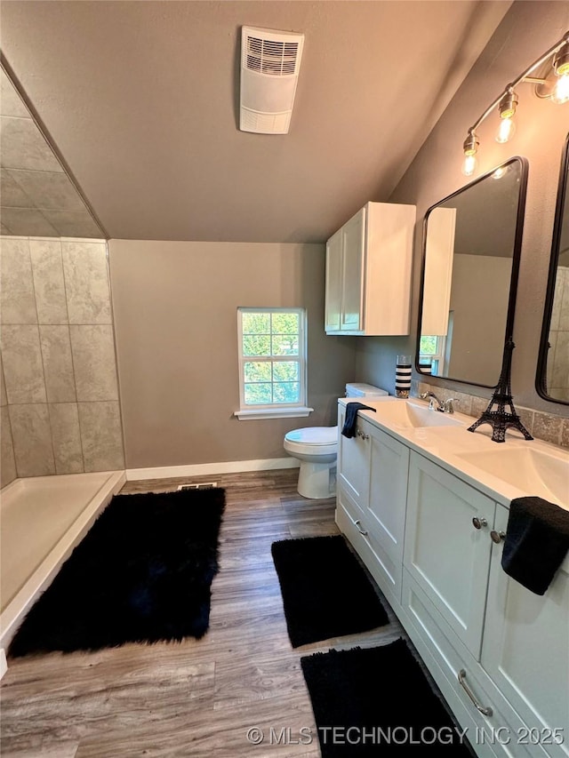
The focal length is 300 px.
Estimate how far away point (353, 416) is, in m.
1.753
